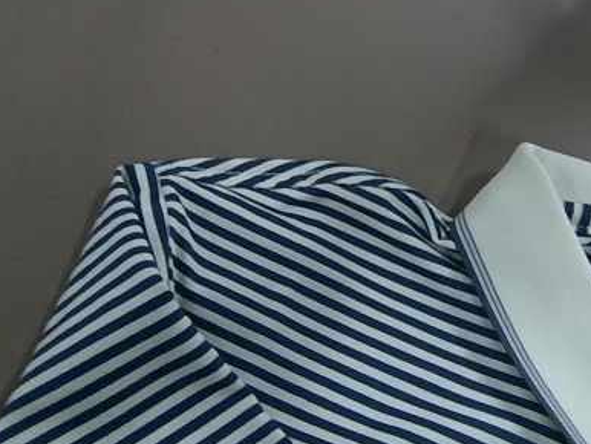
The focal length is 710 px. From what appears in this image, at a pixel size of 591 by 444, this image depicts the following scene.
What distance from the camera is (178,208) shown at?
236 millimetres

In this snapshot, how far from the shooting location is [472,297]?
247 mm

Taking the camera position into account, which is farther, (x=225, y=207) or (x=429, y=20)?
(x=429, y=20)

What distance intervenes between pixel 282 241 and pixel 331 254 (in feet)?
0.058

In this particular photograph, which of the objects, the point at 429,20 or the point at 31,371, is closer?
the point at 31,371

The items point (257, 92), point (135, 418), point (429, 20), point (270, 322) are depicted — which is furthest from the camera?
point (429, 20)

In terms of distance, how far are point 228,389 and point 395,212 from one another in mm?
83

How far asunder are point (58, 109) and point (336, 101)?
0.334 feet

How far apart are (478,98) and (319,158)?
2.84 inches

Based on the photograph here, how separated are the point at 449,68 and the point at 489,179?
0.050m

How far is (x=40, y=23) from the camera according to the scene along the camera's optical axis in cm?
26.4

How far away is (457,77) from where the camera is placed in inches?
11.19

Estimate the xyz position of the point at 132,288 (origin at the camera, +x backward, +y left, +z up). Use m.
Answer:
(-0.220, 0.050, -0.020)

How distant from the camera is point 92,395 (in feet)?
0.701

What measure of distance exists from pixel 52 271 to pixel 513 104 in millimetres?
185

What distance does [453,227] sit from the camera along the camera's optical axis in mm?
251

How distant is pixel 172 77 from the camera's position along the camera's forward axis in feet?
0.869

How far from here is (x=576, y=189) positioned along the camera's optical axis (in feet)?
0.857

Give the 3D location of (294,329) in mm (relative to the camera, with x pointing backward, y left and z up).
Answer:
(-235, 0, -35)

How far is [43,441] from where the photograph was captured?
8.25 inches

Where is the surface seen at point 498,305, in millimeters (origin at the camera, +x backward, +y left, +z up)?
(-242, -69, -28)

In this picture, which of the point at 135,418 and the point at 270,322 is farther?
the point at 270,322

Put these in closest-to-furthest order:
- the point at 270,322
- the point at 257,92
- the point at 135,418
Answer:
the point at 135,418 < the point at 270,322 < the point at 257,92
